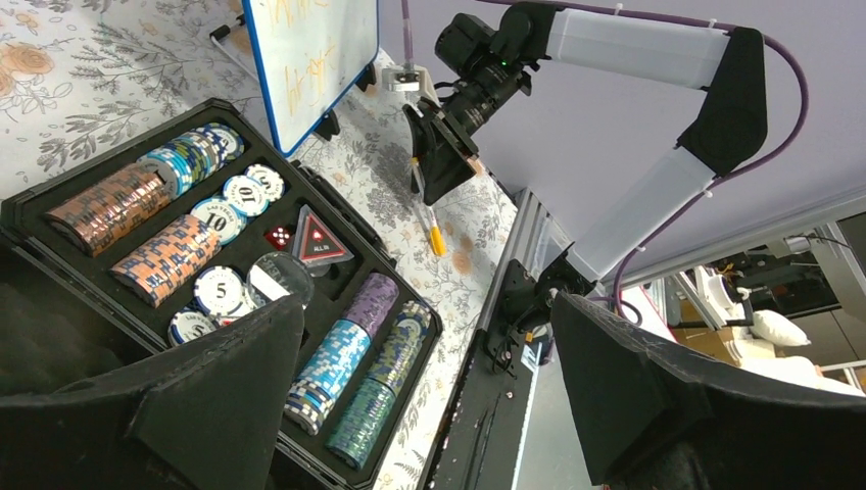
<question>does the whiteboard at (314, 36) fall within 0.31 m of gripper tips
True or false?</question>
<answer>false</answer>
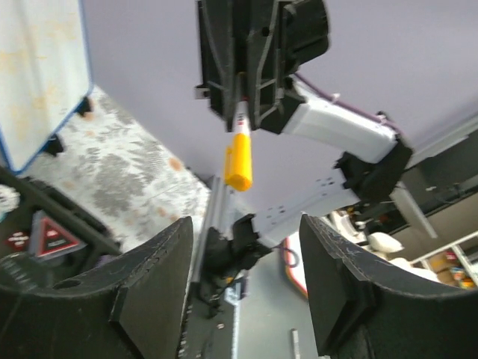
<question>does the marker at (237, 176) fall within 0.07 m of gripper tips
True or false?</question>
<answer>true</answer>
